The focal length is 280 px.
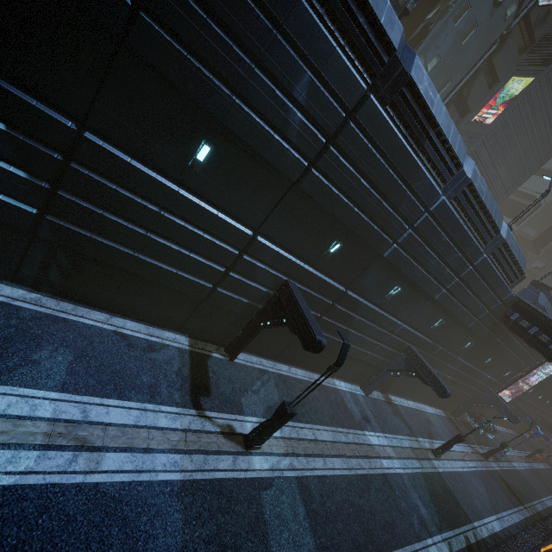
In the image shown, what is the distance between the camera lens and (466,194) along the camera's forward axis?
43.2 feet

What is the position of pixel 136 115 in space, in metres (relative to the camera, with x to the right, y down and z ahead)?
(-3.83, -4.42, 7.59)

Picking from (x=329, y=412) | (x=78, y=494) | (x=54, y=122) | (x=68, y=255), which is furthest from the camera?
(x=329, y=412)

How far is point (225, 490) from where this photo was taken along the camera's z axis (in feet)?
28.8

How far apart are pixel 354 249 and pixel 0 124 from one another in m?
12.2

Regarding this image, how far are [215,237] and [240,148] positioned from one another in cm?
324

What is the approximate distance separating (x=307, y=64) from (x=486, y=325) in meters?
22.0

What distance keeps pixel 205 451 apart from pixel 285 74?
12040 mm

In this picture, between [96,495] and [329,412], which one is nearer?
[96,495]

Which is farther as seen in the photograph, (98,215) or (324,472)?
(324,472)

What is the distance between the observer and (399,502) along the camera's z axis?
13859mm

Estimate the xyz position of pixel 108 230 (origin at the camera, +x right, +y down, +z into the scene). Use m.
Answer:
(-5.45, -1.47, 8.96)

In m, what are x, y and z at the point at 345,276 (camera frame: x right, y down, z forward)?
(3.43, 0.02, 13.62)

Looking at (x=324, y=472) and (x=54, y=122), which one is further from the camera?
(x=324, y=472)

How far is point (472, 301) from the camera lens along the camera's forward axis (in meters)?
18.0

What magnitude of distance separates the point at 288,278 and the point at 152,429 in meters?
7.53

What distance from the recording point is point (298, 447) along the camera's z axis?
40.0 feet

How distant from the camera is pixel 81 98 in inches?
278

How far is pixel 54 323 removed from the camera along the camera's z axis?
924cm

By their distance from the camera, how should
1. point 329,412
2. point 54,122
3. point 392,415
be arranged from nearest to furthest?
1. point 54,122
2. point 329,412
3. point 392,415

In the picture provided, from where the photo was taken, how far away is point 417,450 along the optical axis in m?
19.2

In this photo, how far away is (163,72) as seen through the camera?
23.2 ft

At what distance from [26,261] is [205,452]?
340 inches
